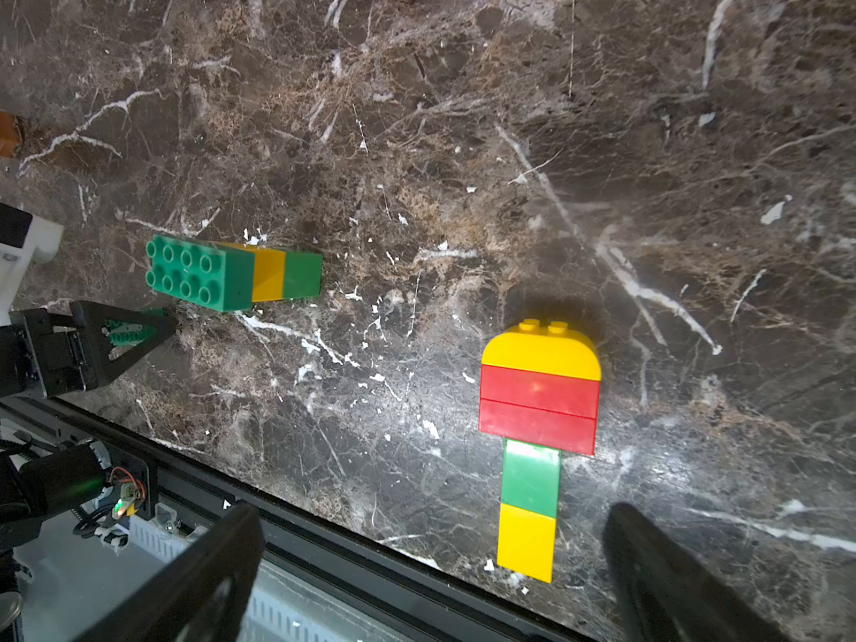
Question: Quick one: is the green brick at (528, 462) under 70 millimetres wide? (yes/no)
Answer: yes

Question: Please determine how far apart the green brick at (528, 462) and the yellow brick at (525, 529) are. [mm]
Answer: 39

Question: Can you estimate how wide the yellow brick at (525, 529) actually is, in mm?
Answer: 31

